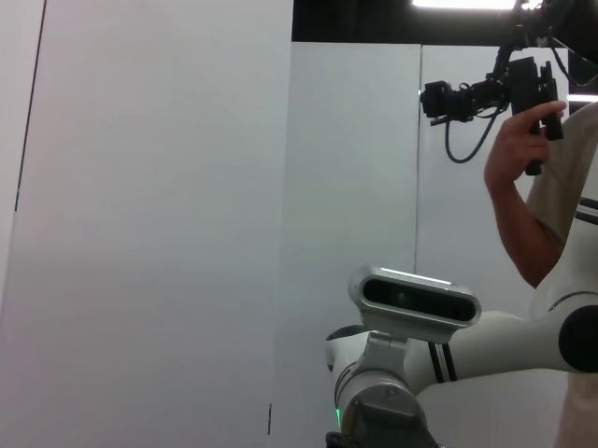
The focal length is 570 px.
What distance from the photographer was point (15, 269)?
2.877ft

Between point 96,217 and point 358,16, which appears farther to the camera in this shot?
point 358,16

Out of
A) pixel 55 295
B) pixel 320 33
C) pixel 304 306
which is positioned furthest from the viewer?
pixel 320 33

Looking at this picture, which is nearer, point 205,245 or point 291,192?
point 205,245

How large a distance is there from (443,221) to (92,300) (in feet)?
3.059

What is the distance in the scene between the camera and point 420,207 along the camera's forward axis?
1.490m

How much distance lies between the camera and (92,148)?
907 millimetres

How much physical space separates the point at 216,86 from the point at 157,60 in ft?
0.338

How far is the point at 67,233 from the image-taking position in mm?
890

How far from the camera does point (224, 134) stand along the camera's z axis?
3.036 feet

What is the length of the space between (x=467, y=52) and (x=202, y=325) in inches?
43.22

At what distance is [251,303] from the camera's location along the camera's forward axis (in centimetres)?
90.1

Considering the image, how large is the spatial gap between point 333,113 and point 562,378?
863 mm

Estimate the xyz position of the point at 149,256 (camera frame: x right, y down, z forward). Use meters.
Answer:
(-0.226, 0.047, 0.897)

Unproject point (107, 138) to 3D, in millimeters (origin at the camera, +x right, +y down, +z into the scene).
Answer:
(-294, -140, 911)

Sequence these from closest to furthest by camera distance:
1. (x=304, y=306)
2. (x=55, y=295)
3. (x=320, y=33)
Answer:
(x=55, y=295)
(x=304, y=306)
(x=320, y=33)

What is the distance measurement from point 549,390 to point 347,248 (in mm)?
580

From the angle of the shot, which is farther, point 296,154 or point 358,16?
point 358,16

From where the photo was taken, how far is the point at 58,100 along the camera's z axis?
35.82 inches

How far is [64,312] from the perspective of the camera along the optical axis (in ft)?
2.872

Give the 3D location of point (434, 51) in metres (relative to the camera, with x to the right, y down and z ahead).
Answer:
(0.383, -0.475, 1.554)

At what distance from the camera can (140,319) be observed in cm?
88.4

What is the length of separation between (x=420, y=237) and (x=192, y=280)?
76.0 cm
